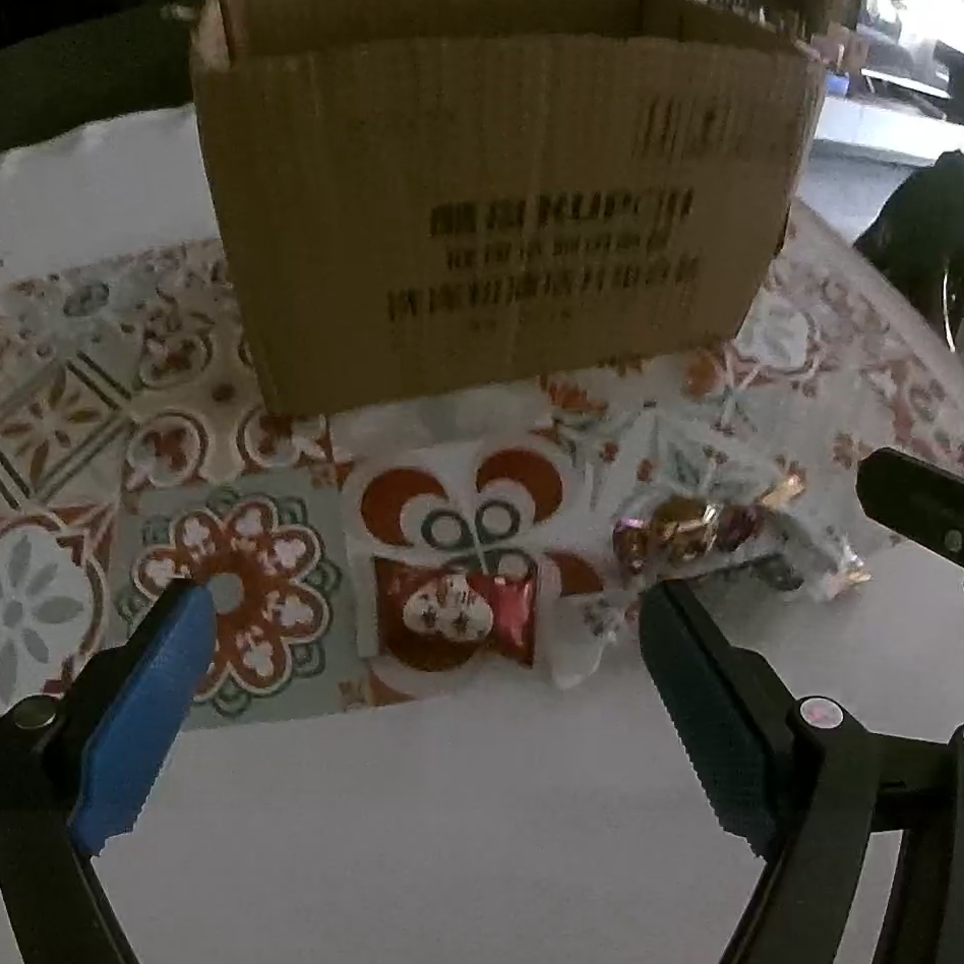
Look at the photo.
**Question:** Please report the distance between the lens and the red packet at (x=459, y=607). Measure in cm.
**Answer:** Approximately 18.0 cm.

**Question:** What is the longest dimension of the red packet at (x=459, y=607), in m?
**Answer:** Probably 0.049 m.

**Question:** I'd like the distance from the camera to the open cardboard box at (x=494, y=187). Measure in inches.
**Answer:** I'd say 7.5 in.

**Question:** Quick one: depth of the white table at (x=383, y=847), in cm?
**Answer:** About 14.8 cm.

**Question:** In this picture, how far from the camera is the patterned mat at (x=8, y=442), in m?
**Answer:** It's roughly 0.249 m from the lens.

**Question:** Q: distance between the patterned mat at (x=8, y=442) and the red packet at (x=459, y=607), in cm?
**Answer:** I get 22.4 cm.

